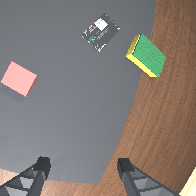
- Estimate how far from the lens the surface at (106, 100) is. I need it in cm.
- The camera is 29 cm from the surface at (106, 100).
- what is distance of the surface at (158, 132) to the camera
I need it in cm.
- I'd say 38 cm.
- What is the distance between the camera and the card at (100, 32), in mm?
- Depth: 266 mm.
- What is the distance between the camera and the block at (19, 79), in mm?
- Roughly 172 mm.
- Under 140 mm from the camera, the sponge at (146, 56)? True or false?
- False.
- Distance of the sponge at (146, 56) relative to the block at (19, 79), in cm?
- Roughly 27 cm.
